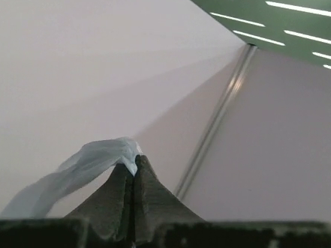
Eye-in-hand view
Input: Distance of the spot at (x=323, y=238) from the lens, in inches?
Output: 1.3
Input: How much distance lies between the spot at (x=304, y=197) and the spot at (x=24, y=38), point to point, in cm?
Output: 74.3
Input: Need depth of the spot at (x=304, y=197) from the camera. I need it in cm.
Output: 84.1
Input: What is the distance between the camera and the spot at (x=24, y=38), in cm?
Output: 52.6
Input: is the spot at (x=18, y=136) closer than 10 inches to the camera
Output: no
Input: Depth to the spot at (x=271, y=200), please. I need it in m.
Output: 0.890
